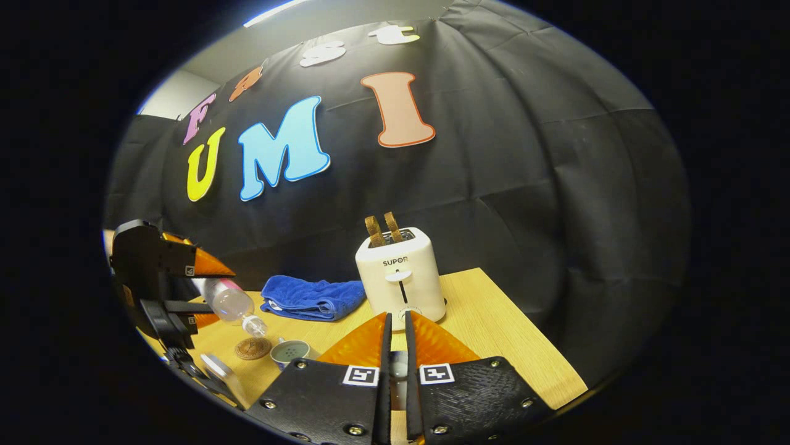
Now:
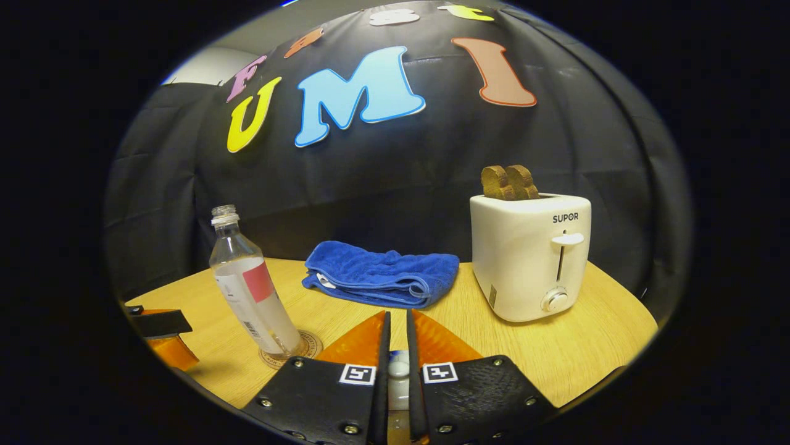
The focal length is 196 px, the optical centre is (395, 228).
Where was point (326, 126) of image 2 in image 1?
[261, 183]
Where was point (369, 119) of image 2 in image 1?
[291, 178]
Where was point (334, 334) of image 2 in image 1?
[279, 343]
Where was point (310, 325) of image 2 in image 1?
[266, 336]
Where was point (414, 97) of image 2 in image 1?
[322, 156]
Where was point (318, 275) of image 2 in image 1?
[270, 302]
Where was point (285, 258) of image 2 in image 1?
[247, 290]
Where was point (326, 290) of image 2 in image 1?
[276, 312]
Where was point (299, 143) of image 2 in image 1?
[243, 197]
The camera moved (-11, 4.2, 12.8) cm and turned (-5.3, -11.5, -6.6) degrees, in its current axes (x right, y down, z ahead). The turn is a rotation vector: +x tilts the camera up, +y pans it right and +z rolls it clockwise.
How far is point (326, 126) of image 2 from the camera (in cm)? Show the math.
Same point in image 1: (261, 183)
Lens distortion: too large to triangulate
Depth ≈ 41.0 cm
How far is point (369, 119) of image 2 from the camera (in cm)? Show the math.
Same point in image 1: (291, 178)
Lens distortion: too large to triangulate
Depth ≈ 38.0 cm
